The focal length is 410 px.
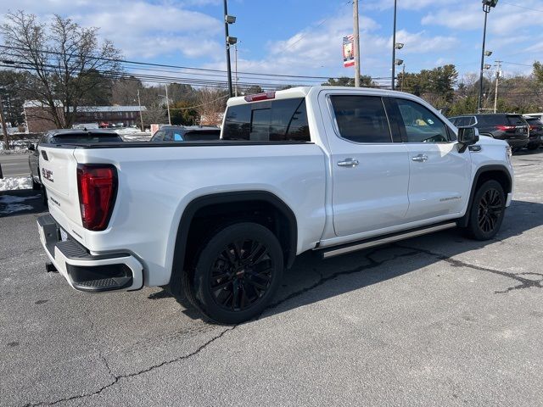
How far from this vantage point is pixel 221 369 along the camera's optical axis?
9.07 feet

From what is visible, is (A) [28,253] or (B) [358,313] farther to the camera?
(A) [28,253]

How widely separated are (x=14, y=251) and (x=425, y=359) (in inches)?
209

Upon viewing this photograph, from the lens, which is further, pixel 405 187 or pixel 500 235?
pixel 500 235

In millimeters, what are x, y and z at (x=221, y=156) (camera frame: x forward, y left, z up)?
(3082, 376, 357)

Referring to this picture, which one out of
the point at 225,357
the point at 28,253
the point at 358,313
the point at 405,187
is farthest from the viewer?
the point at 28,253

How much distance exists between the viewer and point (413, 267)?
4.59 meters

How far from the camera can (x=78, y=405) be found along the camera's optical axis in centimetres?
242

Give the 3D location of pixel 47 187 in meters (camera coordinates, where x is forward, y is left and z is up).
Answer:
(3.80, 2.10, 0.15)

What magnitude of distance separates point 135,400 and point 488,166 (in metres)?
4.84

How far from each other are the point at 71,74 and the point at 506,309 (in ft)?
111

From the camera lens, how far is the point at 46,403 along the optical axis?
2.44 meters

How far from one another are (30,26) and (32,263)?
100 ft

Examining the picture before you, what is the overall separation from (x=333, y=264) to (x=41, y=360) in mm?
3048

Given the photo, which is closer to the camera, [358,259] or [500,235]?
[358,259]

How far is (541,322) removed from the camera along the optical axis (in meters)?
3.27

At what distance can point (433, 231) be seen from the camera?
15.7 ft

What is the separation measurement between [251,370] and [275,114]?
2524 mm

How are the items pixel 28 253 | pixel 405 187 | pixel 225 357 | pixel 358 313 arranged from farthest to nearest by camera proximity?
pixel 28 253
pixel 405 187
pixel 358 313
pixel 225 357

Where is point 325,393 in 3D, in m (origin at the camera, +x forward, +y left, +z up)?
(2.49, -0.33, -1.16)

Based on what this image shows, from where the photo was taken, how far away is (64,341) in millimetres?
3139

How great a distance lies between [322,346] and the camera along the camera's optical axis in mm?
3014

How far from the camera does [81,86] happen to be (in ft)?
102
